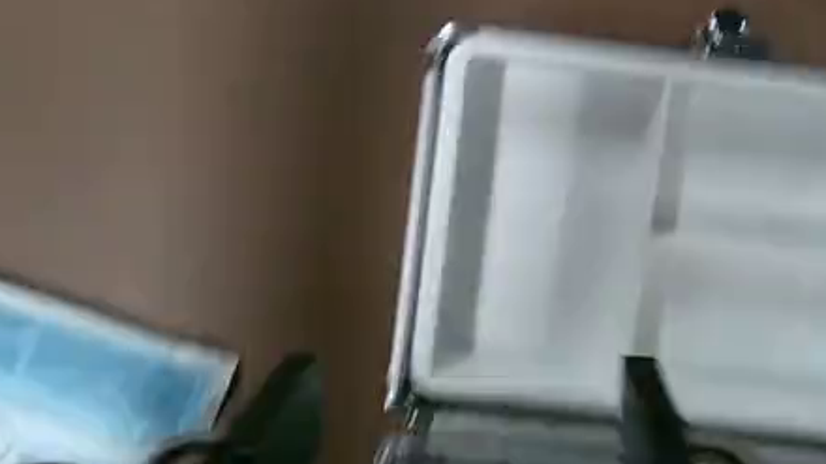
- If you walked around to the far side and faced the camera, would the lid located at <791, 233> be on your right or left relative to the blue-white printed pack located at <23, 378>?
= left
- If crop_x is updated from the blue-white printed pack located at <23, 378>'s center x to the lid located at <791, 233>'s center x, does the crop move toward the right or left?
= right
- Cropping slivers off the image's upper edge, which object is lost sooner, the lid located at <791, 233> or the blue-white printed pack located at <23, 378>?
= the lid
